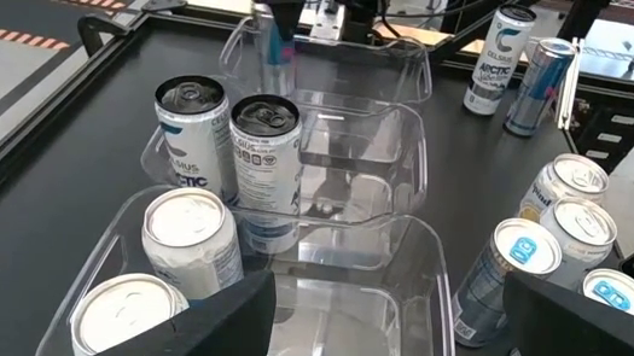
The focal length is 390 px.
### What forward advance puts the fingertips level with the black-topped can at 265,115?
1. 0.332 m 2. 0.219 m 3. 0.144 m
2

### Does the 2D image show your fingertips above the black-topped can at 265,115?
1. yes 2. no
2

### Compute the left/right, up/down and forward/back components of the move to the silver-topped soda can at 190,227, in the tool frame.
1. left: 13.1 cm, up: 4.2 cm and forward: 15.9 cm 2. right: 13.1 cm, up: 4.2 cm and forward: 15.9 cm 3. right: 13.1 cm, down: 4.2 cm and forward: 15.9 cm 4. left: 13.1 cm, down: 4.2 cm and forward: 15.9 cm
4

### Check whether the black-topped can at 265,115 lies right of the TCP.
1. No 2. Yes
1

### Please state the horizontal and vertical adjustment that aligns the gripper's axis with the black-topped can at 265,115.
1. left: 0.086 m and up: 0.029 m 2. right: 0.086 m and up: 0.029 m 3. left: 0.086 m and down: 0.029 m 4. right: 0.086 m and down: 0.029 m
1

